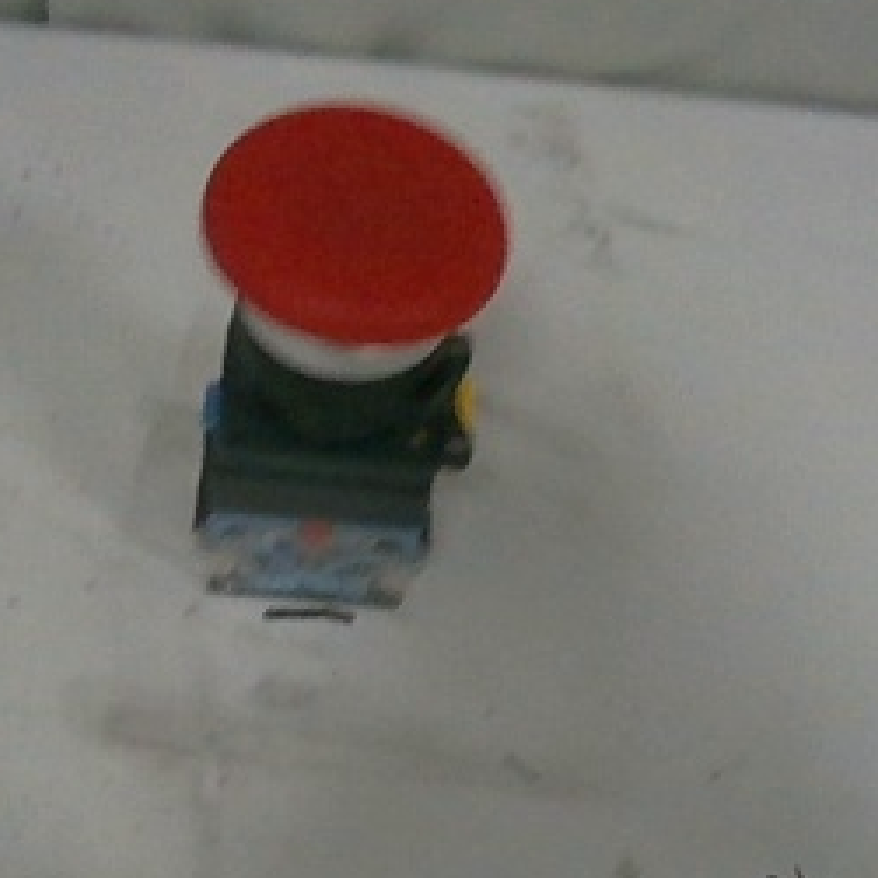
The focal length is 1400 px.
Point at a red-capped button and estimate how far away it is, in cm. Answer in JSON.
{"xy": [355, 225], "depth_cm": 17.2}
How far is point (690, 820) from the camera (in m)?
0.22
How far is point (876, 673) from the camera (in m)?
0.24
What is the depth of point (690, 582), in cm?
24.3
